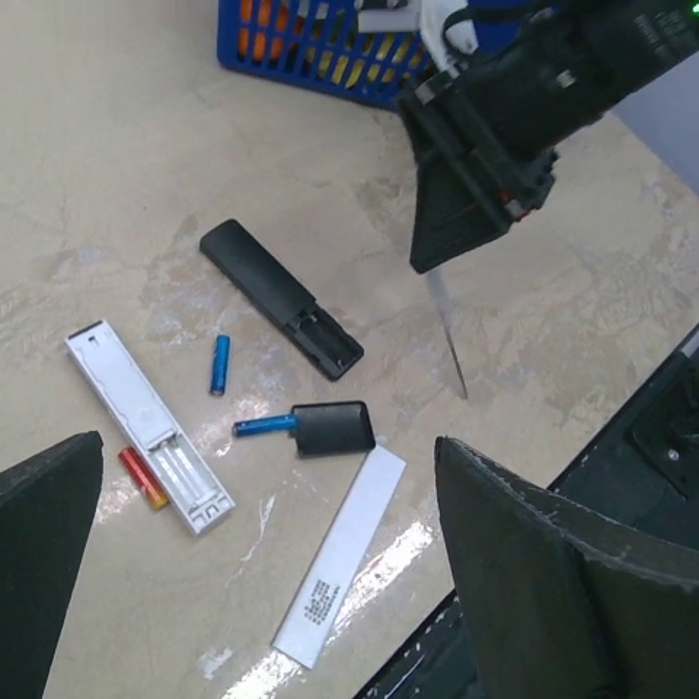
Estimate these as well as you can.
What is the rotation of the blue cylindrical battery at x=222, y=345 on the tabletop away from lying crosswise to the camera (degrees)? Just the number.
90
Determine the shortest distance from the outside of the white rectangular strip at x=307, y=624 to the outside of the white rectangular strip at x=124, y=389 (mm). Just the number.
64
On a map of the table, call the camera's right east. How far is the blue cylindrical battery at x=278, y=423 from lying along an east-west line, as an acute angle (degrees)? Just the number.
16
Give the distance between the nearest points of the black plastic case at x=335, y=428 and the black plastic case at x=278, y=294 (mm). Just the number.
17
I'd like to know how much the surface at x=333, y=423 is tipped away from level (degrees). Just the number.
2
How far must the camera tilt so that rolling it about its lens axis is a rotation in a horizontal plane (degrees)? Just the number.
32
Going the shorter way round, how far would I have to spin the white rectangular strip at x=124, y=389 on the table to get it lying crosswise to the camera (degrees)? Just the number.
49
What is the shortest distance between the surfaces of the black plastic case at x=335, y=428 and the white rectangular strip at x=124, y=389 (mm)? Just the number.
61
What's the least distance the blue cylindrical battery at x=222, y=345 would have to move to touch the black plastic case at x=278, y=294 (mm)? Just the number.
36
